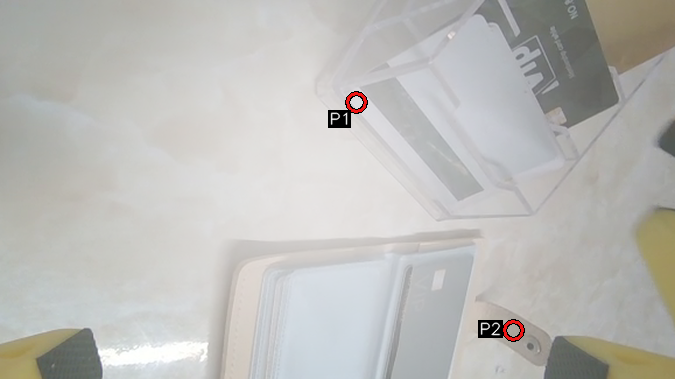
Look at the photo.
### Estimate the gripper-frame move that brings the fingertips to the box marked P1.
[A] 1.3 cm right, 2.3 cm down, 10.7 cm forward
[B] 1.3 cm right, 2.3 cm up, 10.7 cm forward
B

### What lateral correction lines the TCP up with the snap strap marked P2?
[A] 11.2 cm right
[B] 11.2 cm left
A

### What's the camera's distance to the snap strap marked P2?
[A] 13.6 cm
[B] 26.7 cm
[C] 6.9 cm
B

